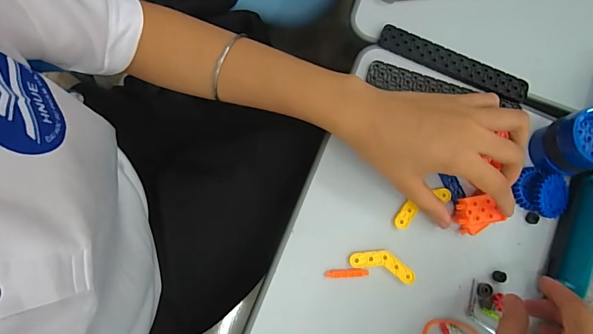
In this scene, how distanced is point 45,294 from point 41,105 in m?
0.112

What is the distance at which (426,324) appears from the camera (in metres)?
0.324

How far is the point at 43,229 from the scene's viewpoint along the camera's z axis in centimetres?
21.5

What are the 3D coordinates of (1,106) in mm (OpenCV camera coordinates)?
(-158, -32, 201)

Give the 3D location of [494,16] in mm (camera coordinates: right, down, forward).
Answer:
(343, -260, 646)

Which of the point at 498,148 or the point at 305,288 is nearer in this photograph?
the point at 498,148

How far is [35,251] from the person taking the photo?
0.210 m

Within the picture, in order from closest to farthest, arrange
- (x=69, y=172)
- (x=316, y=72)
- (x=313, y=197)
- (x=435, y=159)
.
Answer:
(x=69, y=172), (x=435, y=159), (x=316, y=72), (x=313, y=197)

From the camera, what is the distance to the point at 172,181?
418 millimetres

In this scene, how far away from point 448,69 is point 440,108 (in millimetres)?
93

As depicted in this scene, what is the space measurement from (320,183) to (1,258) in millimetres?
225

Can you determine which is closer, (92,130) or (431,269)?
(92,130)

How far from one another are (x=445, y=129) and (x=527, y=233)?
151 mm

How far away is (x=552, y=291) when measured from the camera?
281 millimetres

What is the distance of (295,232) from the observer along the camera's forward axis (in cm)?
33.0

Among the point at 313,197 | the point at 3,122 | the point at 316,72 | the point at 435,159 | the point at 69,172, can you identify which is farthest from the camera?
the point at 313,197

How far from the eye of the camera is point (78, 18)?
27.3 cm

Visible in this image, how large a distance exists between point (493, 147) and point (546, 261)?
14.0 cm

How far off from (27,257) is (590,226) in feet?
1.372

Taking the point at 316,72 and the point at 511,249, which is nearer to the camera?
the point at 316,72

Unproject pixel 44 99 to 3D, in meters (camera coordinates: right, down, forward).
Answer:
(-0.158, -0.042, 0.235)

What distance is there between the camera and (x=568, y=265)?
321 millimetres

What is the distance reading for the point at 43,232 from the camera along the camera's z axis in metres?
0.215
